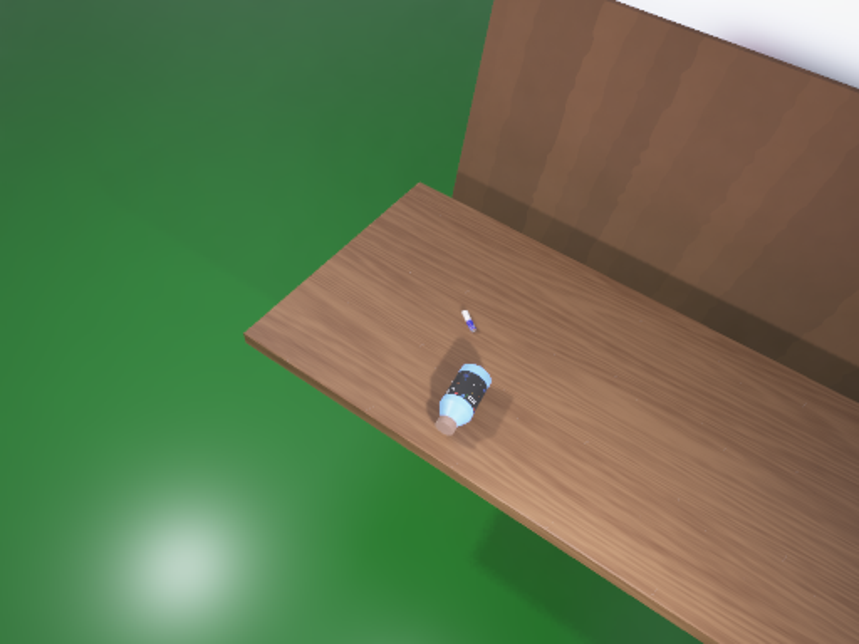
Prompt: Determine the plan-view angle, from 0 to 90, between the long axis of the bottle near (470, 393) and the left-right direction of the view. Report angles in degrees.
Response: 61

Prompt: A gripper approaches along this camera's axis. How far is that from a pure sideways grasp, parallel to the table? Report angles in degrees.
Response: 51

